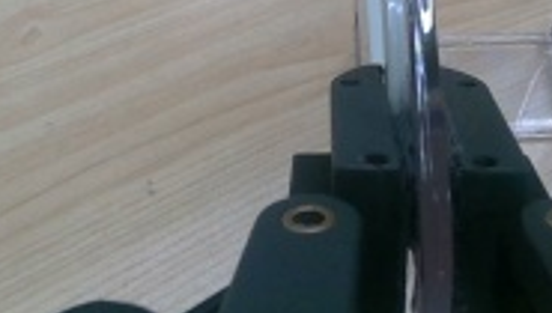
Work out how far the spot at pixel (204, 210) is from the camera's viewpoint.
0.226m

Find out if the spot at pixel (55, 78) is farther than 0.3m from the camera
no

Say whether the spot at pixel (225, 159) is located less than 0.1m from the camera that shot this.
no

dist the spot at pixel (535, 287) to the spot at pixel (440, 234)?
0.015m

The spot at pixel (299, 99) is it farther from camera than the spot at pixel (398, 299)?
yes

